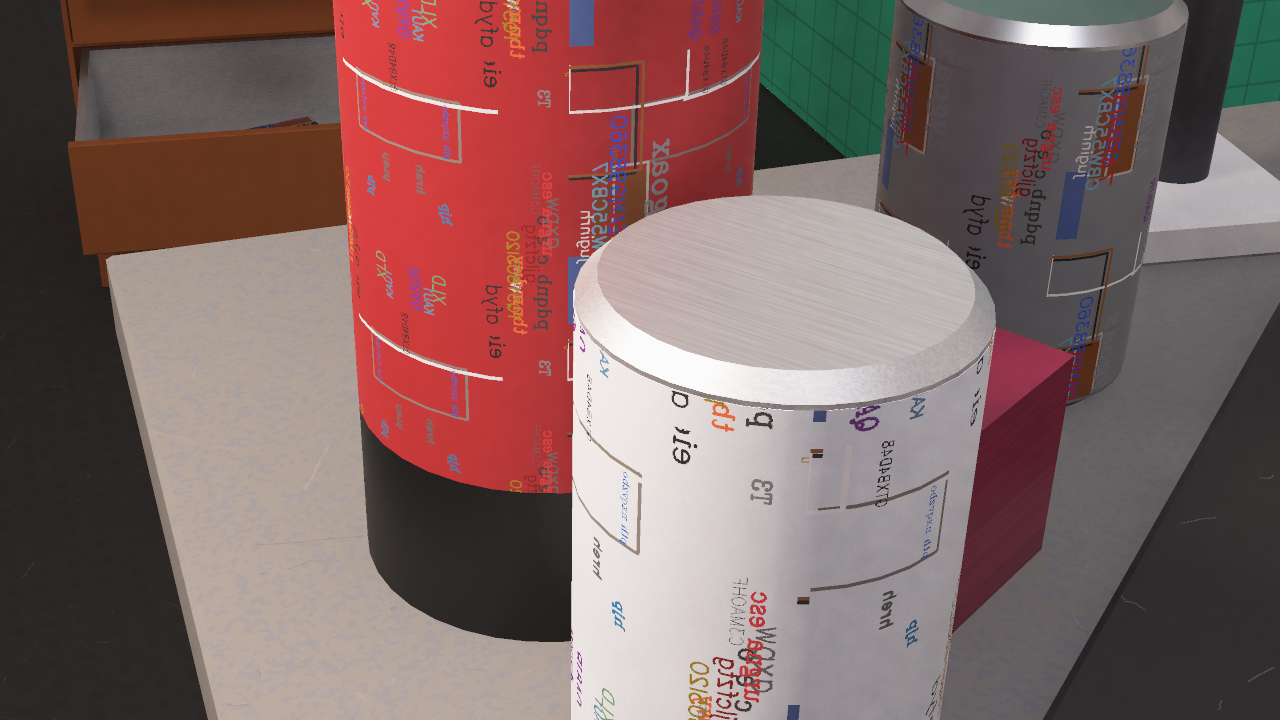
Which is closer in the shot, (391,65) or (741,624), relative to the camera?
(741,624)

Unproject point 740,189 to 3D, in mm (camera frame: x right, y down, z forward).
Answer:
(21, -35, 366)

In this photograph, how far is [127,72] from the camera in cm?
187.1

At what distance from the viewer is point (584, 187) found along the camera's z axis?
33.8 centimetres

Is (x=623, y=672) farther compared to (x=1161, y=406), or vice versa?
(x=1161, y=406)

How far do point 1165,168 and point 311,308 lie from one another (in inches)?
10.98

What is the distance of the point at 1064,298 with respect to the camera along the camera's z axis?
18.13 inches

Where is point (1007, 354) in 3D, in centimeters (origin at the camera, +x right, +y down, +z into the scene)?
(8.3, -0.1, 40.0)

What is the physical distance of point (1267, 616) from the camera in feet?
1.273

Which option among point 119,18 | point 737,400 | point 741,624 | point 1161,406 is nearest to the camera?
point 737,400

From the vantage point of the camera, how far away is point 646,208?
34.5 cm

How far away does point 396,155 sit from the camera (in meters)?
0.345

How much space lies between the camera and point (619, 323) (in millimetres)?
295

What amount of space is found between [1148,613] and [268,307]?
269 millimetres

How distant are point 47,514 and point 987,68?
1.230 meters

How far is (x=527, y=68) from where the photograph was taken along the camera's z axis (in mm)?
325

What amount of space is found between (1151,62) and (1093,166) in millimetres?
29

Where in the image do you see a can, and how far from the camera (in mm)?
(771,463), 285 mm
